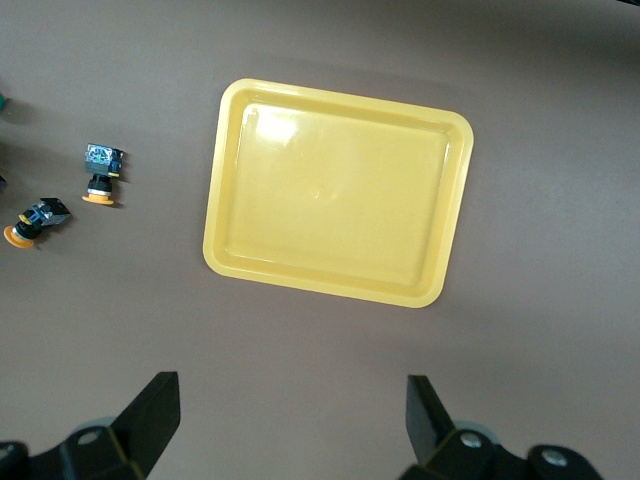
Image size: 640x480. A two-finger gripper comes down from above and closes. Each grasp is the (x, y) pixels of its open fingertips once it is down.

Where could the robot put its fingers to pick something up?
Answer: [[105, 142], [108, 206]]

